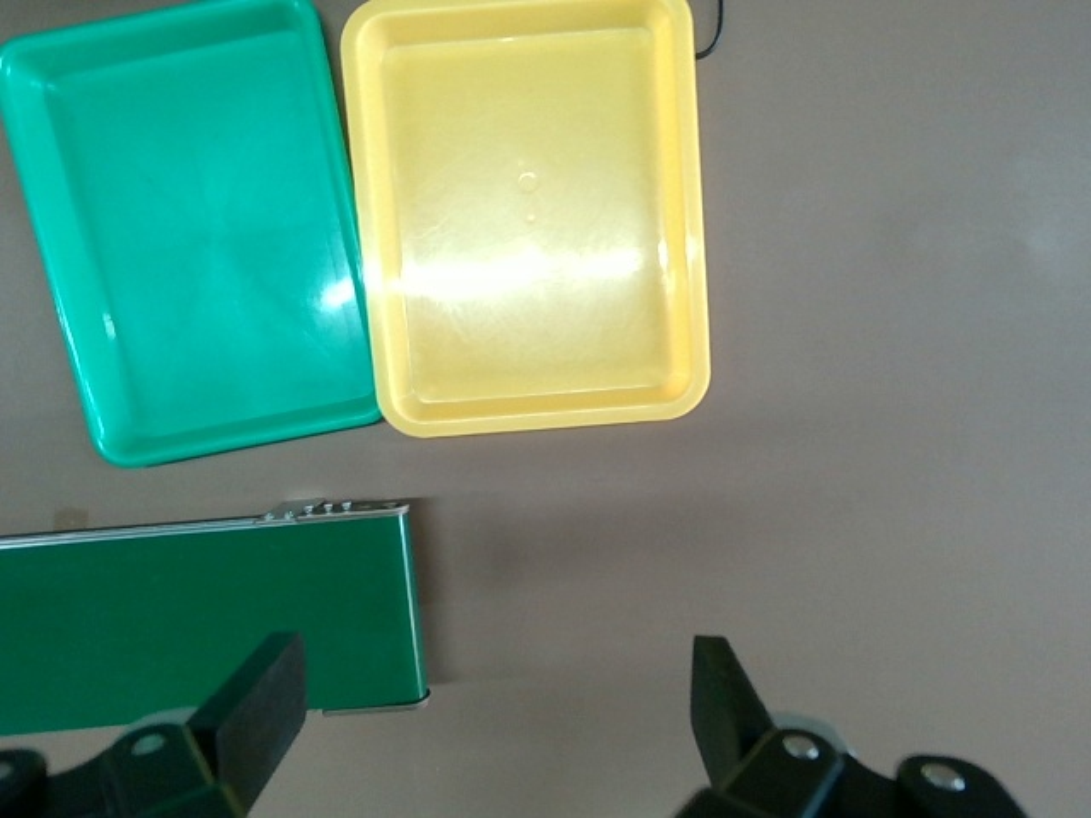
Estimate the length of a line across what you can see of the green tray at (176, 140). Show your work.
Physical size ≈ 24.6 cm
Opposite edges: (43, 258), (350, 200)
Size in the image = sqrt((350 - 43)^2 + (258 - 200)^2) = 312 px
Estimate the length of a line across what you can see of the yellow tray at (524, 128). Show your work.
Physical size ≈ 26.1 cm
Opposite edges: (360, 220), (699, 202)
Size in the image = sqrt((699 - 360)^2 + (220 - 202)^2) = 339 px
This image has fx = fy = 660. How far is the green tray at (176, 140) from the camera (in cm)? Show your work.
Depth = focal length * physical size / size in the image = 660 * 24.6 / 312 = 52.0 cm
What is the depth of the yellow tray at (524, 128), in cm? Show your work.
Depth = focal length * physical size / size in the image = 660 * 26.1 / 339 = 50.8 cm
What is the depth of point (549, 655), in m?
0.576
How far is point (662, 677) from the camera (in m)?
0.579
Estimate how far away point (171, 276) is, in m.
0.539
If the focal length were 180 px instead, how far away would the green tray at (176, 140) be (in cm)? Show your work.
Depth = focal length * physical size / size in the image = 180 * 24.6 / 312 = 14.2 cm
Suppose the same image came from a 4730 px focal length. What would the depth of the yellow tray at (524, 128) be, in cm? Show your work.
Depth = focal length * physical size / size in the image = 4730 * 26.1 / 339 = 364.2 cm
